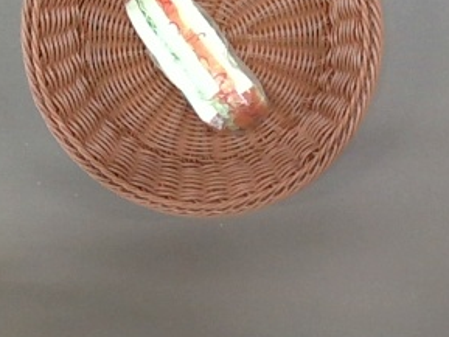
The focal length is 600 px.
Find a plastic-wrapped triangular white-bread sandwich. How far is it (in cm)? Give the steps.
Location: (190, 48)
Edges: (167, 77), (221, 33)
Span in the image = √((221 - 167)² + (77 - 33)²) = 70 px
Actual span ≈ 5.3 cm
Depth = focal length · actual span / span in the image = 600 · 5.3 / 70 = 45.4 cm
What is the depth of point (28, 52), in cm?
49.5
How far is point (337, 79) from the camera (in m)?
0.530
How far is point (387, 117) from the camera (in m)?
0.568
